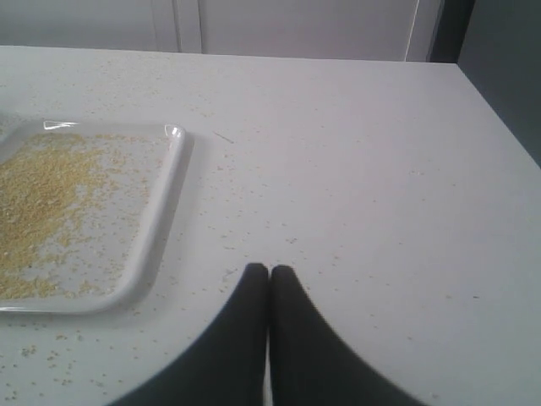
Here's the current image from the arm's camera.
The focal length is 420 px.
Input: Compute the depth of the spot at (286,208) in camera coordinates. Reply in plain English.
Output: Looking through the camera, the spot at (286,208) is about 15.4 in away.
Input: What's the depth to the spot at (40,207)? Reply in plain English.
Output: The spot at (40,207) has a depth from the camera of 14.9 in.
Input: Depth ordering question: the spot at (351,372) in front of the spot at (416,141) relative to the camera? Write 1 for yes and 0 for no.
Output: 1
Input: Seen from the camera, which is farther off, the spot at (120,323) or the spot at (221,155)? Reply in plain English.
Output: In terms of distance to the camera, between the spot at (120,323) and the spot at (221,155) the larger belongs to the spot at (221,155).
Input: What's the depth to the spot at (441,129)? Reply in plain English.
Output: The range from the camera to the spot at (441,129) is 20.0 in.
